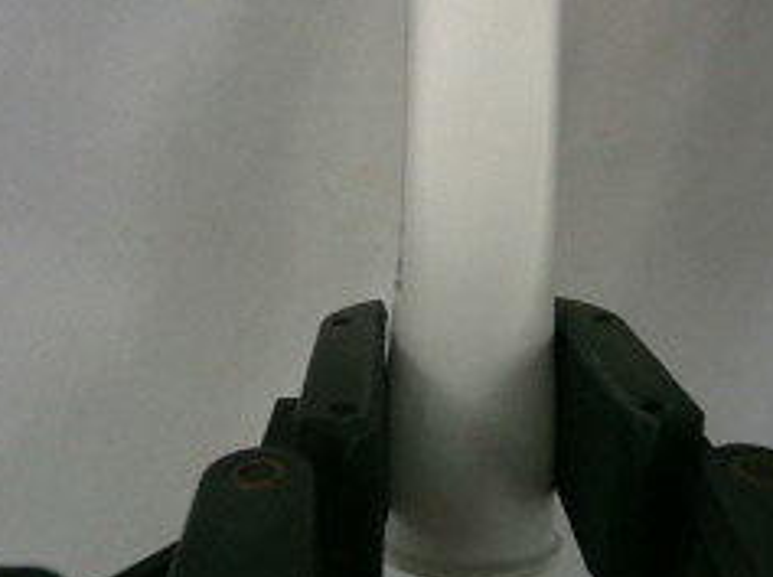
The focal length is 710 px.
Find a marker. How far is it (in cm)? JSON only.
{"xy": [474, 246], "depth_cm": 7.6}
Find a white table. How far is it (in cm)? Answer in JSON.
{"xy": [14, 213], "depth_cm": 15.5}
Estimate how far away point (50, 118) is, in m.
0.156
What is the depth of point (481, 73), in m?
0.076
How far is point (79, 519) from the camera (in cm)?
15.6
